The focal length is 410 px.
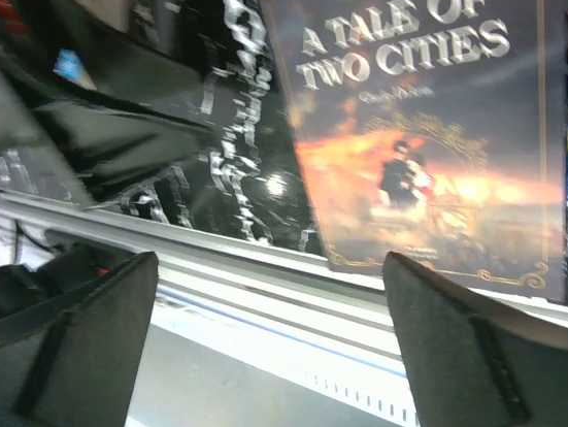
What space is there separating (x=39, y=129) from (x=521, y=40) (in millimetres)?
223

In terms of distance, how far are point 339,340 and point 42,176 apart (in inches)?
16.87

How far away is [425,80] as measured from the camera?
0.20 m

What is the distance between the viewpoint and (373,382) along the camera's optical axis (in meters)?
0.36

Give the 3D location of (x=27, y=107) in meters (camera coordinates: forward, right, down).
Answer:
(0.183, -0.120, -0.049)

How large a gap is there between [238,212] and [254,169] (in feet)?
0.17

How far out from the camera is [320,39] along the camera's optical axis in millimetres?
223

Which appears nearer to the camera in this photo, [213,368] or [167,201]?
[167,201]

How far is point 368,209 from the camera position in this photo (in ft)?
0.85

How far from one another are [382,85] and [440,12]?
43mm

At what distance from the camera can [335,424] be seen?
1.404 feet

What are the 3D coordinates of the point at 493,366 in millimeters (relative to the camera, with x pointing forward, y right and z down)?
(77, 40, 29)

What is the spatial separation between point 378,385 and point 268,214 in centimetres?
18.4

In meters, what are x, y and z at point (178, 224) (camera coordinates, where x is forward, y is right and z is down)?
(0.410, -0.107, 0.011)

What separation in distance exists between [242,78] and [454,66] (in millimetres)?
148

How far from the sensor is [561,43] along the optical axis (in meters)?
0.17

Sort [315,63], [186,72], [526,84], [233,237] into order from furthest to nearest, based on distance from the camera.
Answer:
[233,237] > [186,72] > [315,63] > [526,84]

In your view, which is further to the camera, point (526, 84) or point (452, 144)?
point (452, 144)

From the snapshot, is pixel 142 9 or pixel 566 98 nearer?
pixel 566 98

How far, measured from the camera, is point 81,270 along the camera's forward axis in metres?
0.51

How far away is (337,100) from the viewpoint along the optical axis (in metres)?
0.23

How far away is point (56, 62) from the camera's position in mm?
245

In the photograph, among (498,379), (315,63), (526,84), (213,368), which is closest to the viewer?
(498,379)
